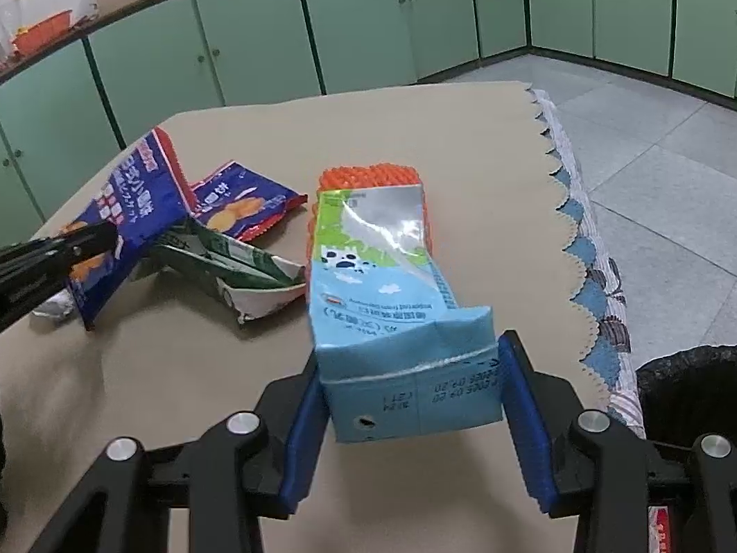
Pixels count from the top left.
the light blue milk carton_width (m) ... 0.043
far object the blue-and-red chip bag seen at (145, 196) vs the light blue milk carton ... blue-and-red chip bag
